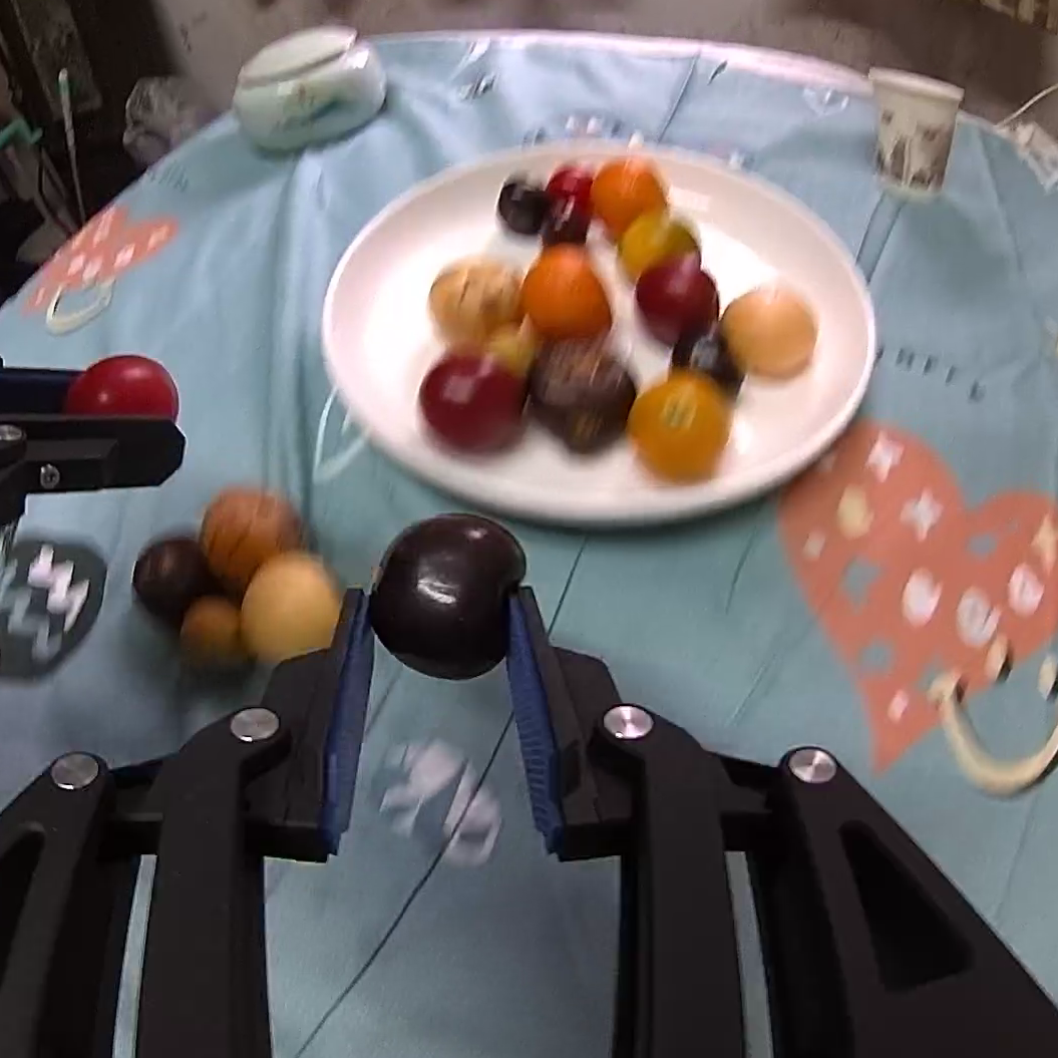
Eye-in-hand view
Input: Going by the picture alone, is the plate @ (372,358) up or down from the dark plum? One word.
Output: up
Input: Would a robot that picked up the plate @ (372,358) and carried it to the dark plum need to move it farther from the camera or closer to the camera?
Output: closer
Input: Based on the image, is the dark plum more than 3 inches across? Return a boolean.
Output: false
